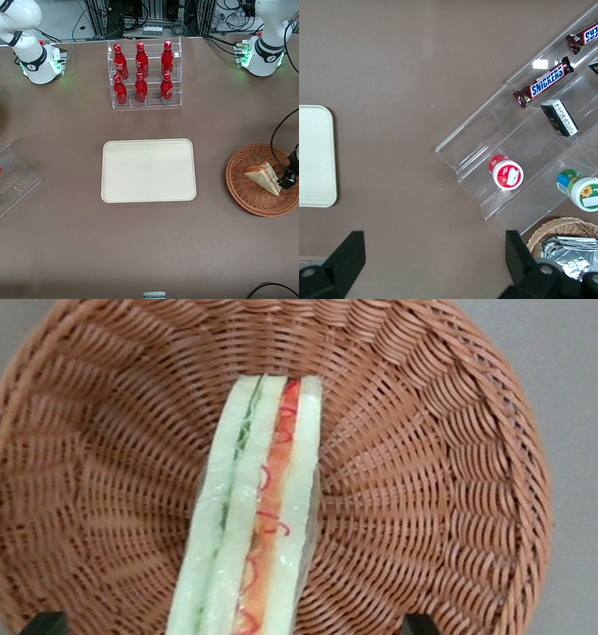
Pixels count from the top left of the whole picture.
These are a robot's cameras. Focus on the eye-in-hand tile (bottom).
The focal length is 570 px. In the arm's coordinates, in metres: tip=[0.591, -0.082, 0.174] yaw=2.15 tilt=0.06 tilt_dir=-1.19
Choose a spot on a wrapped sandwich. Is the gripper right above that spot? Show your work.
Wrapped sandwich: at (245, 544)
Going straight down, the gripper lands at: (262, 537)
Error right in the picture ≈ -0.007 m
Error up in the picture ≈ -0.003 m
Picture right, in the arm's axes = (cos(yaw), sin(yaw)) = (cos(2.15), sin(2.15)) = (-0.547, 0.837)
Picture up, in the arm's axes = (-sin(yaw), cos(yaw)) = (-0.837, -0.547)
Move = error right * picture right + error up * picture up = -0.007 * (-0.547, 0.837) + (-0.003) * (-0.837, -0.547) = (0.006, -0.004) m
Target = tip + move = (0.591, -0.082) + (0.006, -0.004) = (0.597, -0.086) m
Distance to move = sqrt(0.006^2 + (-0.004)^2) = 0.007 m
Lined up (within 0.02 m)? 0.007 < 0.02, so yes
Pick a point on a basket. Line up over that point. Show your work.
Basket: at (424, 373)
Going straight down, the gripper lands at: (262, 537)
Error right in the picture ≈ 0.080 m
Error up in the picture ≈ 0.065 m
Picture right, in the arm's axes = (cos(yaw), sin(yaw)) = (cos(2.15), sin(2.15)) = (-0.547, 0.837)
Picture up, in the arm's axes = (-sin(yaw), cos(yaw)) = (-0.837, -0.547)
Move = error right * picture right + error up * picture up = 0.080 * (-0.547, 0.837) + 0.065 * (-0.837, -0.547) = (-0.098, 0.031) m
Target = tip + move = (0.591, -0.082) + (-0.098, 0.031) = (0.493, -0.051) m
Distance to move = sqrt((-0.098)^2 + 0.031^2) = 0.103 m
Lined up to begin with (within 0.02 m)? 0.103 >= 0.02, so no
